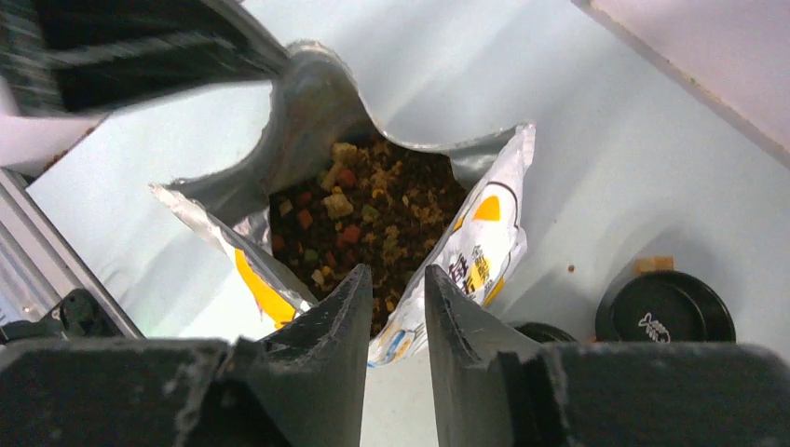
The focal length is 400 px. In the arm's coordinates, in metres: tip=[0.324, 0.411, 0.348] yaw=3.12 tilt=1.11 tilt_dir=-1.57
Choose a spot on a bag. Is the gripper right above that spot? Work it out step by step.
Bag: pixel (218, 202)
Where the gripper would land: (416, 301)
Error right in the image ≈ -0.102 m
Error up in the image ≈ 0.046 m
Image right, in the arm's axes = (cos(yaw), sin(yaw)) = (cos(3.12), sin(3.12)) = (-1.000, 0.022)
Image up, in the arm's axes = (-sin(yaw), cos(yaw)) = (-0.022, -1.000)
Move = error right × image right + error up × image up = -0.102 × (-1.000, 0.022) + 0.046 × (-0.022, -1.000) = (0.101, -0.048) m
Goal = tip + move = (0.324, 0.411) + (0.101, -0.048) = (0.425, 0.363) m
Length of the move = √(0.101² + (-0.048)²) = 0.112 m
Lined up (within 0.02 m)? 0.112 ≥ 0.02, so no
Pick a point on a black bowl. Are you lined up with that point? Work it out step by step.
Black bowl: pixel (665, 309)
Where the gripper would land: (416, 301)
Error right in the image ≈ 0.276 m
Error up in the image ≈ -0.013 m
Image right, in the arm's axes = (cos(yaw), sin(yaw)) = (cos(3.12), sin(3.12)) = (-1.000, 0.022)
Image up, in the arm's axes = (-sin(yaw), cos(yaw)) = (-0.022, -1.000)
Move = error right × image right + error up × image up = 0.276 × (-1.000, 0.022) + (-0.013) × (-0.022, -1.000) = (-0.276, 0.019) m
Goal = tip + move = (0.324, 0.411) + (-0.276, 0.019) = (0.048, 0.430) m
Length of the move = √((-0.276)² + 0.019²) = 0.277 m
Lined up (within 0.02 m)? 0.277 ≥ 0.02, so no
